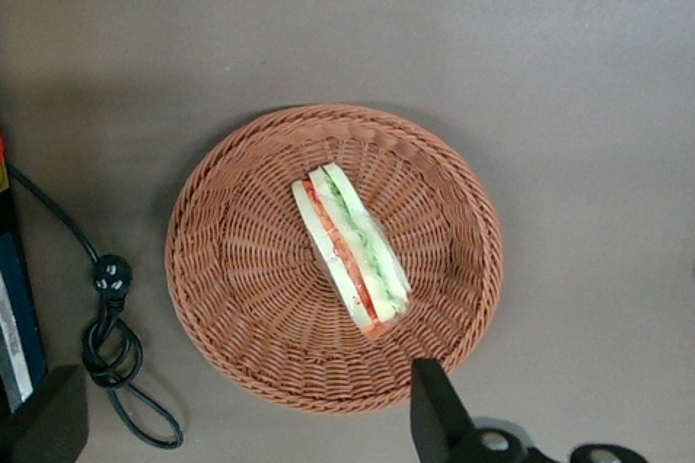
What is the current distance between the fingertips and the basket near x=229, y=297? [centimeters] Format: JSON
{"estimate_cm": 40.0}
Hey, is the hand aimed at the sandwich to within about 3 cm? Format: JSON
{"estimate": false}
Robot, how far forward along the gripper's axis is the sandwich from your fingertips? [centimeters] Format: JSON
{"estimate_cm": 28.0}
